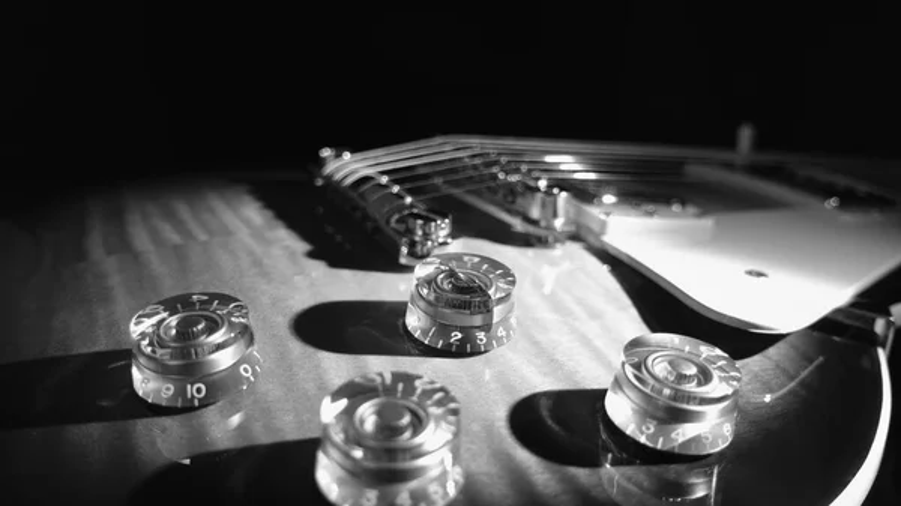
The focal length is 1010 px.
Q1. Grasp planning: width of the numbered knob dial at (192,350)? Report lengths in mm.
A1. approximately 26 mm

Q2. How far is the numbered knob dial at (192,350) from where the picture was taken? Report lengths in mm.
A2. approximately 209 mm

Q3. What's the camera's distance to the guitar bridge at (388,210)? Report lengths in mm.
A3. approximately 288 mm

